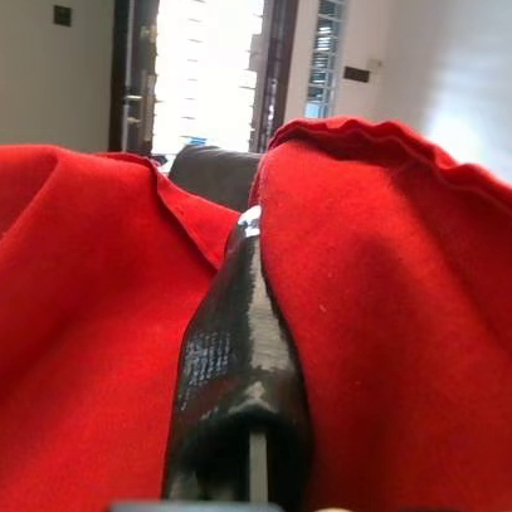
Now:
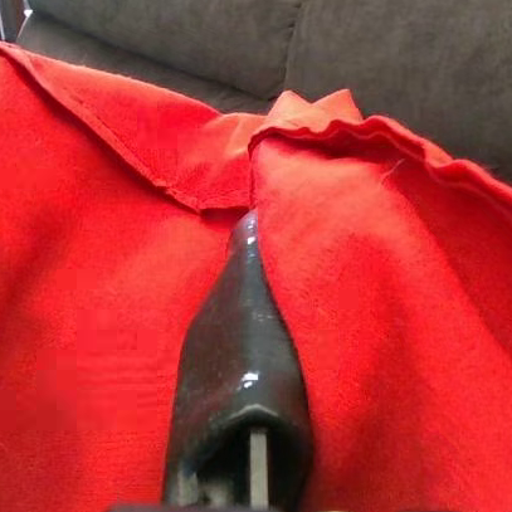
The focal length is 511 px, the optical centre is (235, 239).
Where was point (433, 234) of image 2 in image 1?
moved
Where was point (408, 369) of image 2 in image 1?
moved
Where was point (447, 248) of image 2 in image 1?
moved
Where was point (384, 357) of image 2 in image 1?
moved
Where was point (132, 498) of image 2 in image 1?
out of view
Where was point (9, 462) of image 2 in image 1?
out of view
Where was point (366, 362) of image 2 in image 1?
moved
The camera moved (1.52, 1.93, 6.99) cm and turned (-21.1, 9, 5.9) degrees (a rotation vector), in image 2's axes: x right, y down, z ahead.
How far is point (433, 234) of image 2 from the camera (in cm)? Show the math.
In image 1: it moved, so can't triangulate
Depth by eye: about 6.2 cm
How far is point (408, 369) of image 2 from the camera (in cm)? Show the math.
In image 1: it moved, so can't triangulate
Depth by eye: about 5.7 cm
